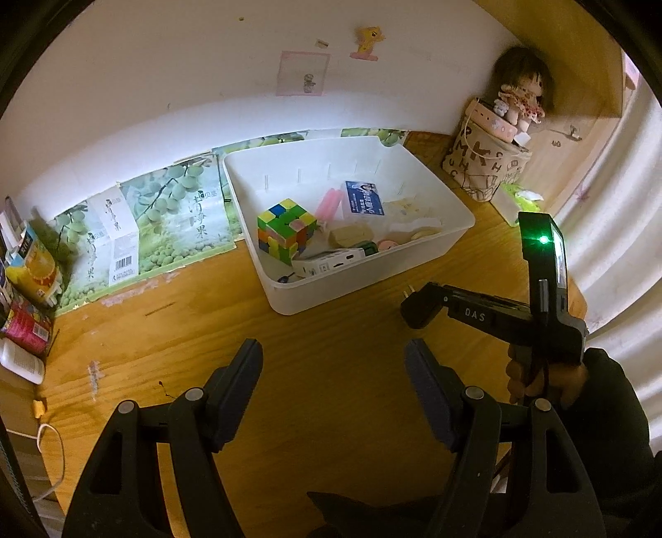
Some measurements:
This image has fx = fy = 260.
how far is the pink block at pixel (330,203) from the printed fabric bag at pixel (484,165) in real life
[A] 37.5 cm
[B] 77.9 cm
[A]
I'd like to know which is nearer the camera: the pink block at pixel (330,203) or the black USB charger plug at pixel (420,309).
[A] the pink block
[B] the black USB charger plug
[B]
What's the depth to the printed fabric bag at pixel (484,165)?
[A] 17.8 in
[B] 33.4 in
[A]
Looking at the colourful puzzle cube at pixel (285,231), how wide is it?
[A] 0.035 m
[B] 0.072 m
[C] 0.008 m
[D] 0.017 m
[B]
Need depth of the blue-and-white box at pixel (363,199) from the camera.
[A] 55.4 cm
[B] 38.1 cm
[B]
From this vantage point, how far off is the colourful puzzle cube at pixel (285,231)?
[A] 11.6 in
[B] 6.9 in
[A]
